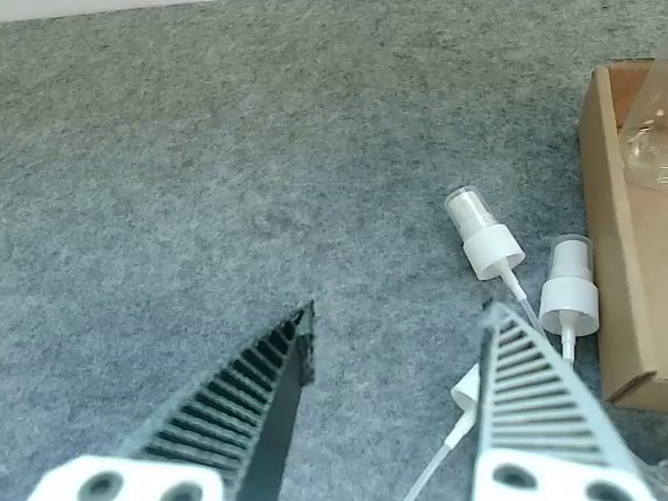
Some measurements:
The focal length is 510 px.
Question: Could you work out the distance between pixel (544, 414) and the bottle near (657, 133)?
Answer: About 23.4 centimeters, straight-line.

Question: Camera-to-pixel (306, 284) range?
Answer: Close to 24.8 centimeters.

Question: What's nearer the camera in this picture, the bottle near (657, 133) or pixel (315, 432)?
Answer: The nearer one is pixel (315, 432).

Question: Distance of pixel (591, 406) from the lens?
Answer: Its depth is about 8.8 centimeters.

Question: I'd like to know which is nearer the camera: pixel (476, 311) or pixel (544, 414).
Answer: Pixel (544, 414) is the nearer one.

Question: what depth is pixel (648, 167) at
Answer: 25.4 centimeters from the camera.

